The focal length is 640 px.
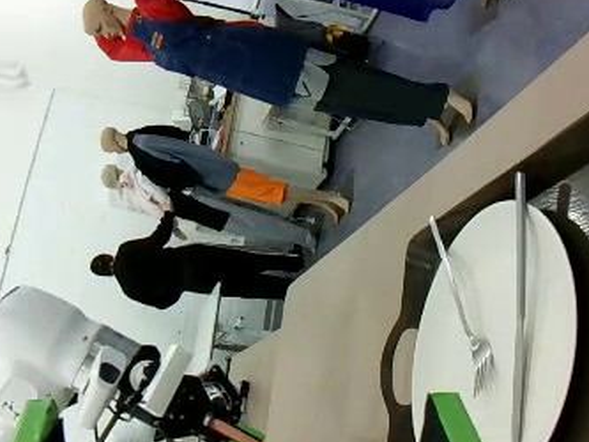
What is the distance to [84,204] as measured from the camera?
16.210 feet

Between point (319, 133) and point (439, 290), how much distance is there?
3.750 m

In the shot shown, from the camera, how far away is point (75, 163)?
16.305 feet

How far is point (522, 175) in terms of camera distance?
1.655 feet

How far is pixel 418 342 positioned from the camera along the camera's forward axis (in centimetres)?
64.4

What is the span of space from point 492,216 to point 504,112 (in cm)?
12.7

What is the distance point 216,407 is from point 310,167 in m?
3.584

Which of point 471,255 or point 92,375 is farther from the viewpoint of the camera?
point 92,375

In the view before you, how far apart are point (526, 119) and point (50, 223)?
473.4cm

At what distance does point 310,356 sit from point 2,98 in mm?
4621

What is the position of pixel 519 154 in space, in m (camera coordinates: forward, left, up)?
(0.577, -0.211, 0.063)

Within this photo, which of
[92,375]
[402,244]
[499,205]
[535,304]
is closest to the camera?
[535,304]

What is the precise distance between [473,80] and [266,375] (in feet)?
4.432

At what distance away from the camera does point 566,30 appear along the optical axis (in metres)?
1.707

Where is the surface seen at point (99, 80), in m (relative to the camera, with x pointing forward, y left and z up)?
(4.856, 1.532, 1.125)

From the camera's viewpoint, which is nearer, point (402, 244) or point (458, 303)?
point (458, 303)

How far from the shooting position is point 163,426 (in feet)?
2.215

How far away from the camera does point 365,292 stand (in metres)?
0.912

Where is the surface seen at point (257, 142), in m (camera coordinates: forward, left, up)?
(4.157, 0.239, 0.513)

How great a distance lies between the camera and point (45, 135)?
492.2 cm

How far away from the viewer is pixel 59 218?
4.833 m

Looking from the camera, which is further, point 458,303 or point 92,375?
point 92,375

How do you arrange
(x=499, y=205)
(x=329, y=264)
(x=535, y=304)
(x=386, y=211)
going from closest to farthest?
(x=535, y=304) → (x=499, y=205) → (x=386, y=211) → (x=329, y=264)
